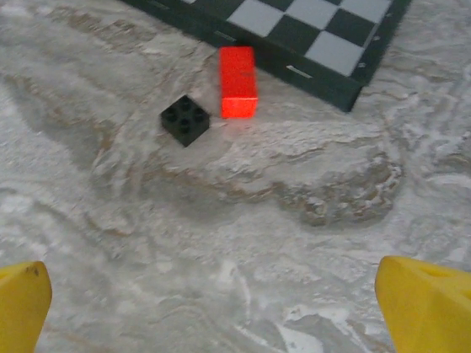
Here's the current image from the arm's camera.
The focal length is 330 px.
Question: Quick question, how long is the red block at (238, 80) (centimetres)? Tell me briefly.
Answer: It comes to about 6.7 cm.

Question: Give me the range from the camera to the red block at (238, 80). Report lengths in centimetres. Tell me briefly.
Answer: 28.4 cm from the camera.

Question: Wider than 5.9 cm? I mean the red block at (238, 80).
Answer: No.

Question: From this photo, how wide is the black block at (184, 120) (centimetres)? Tell me briefly.
Answer: 3.6 cm or so.

Question: Camera distance of the checkerboard (centimetres)? Tell me briefly.
Answer: The camera is 31.5 cm from the checkerboard.

Question: Range to the black block at (184, 120) (centimetres)? Tell me briefly.
Answer: 27.6 cm, roughly.

